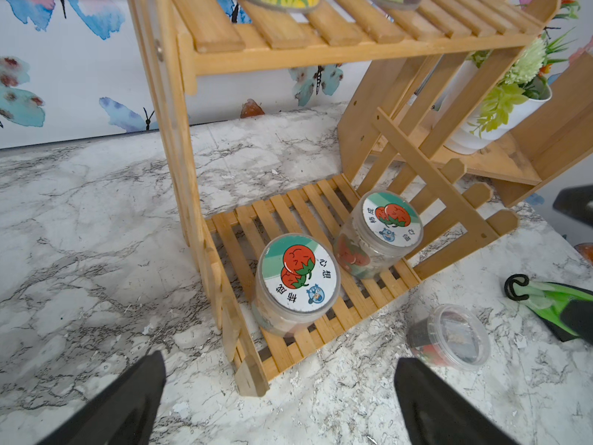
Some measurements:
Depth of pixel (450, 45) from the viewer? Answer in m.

0.166 m

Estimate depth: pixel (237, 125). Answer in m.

0.487 m

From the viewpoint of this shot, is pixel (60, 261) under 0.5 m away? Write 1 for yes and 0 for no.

1

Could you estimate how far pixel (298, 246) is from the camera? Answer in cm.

25.7 cm

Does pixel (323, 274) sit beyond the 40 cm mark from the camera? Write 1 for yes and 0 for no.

0

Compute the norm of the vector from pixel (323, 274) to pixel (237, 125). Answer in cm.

36.0 cm

